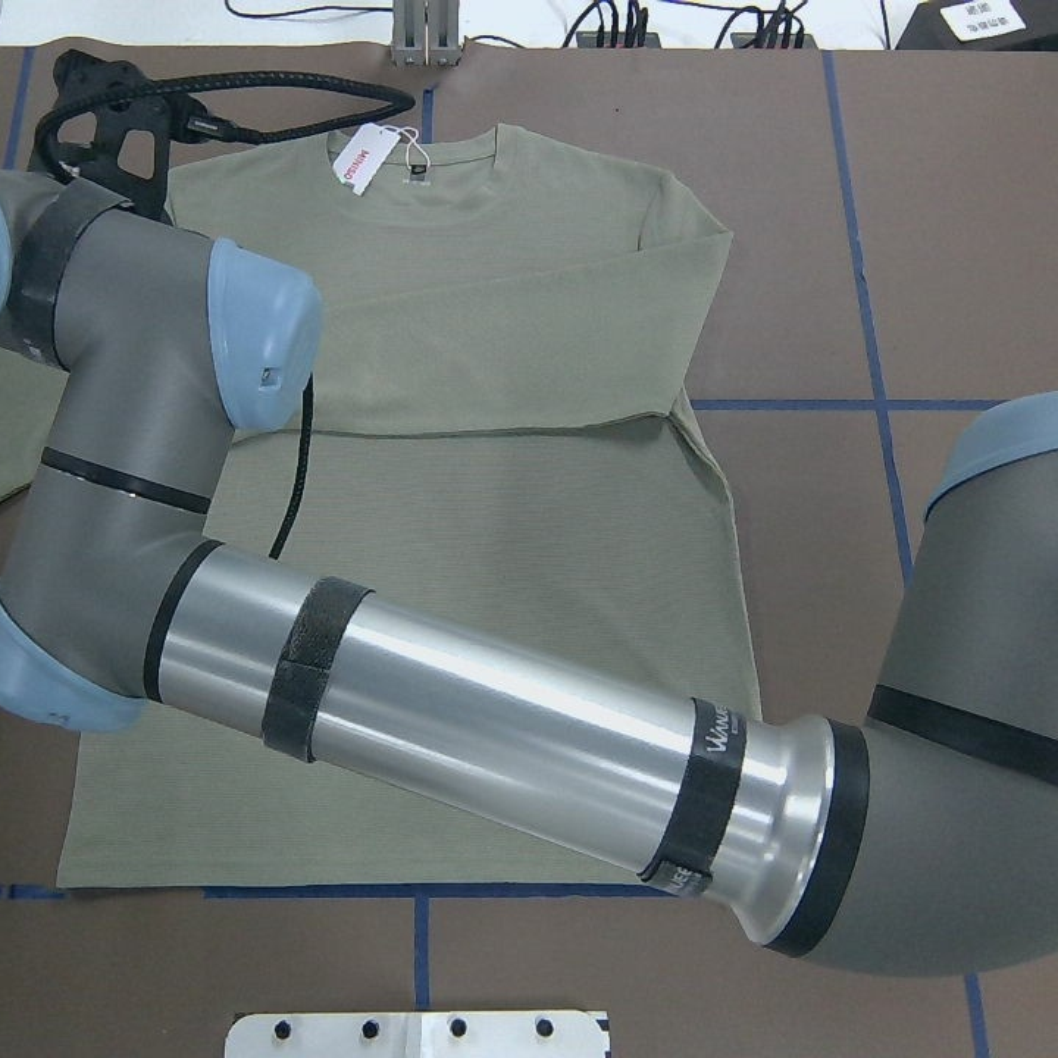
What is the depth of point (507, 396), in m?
0.90
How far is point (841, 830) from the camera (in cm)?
37.9
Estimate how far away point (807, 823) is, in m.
0.38
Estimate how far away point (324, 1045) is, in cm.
70.7
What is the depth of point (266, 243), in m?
0.95
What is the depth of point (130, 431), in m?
0.43
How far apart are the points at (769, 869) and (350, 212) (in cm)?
74.9
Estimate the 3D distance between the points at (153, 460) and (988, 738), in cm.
34.1
